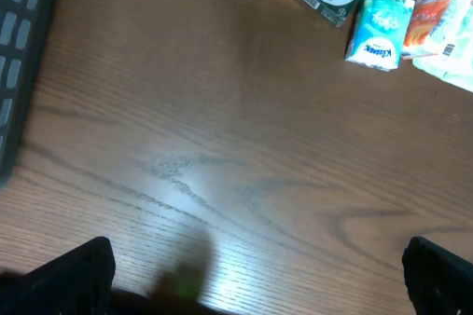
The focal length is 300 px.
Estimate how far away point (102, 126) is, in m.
0.329
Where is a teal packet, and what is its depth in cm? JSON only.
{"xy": [382, 20], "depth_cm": 31.4}
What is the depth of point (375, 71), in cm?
35.3
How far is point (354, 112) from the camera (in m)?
0.355
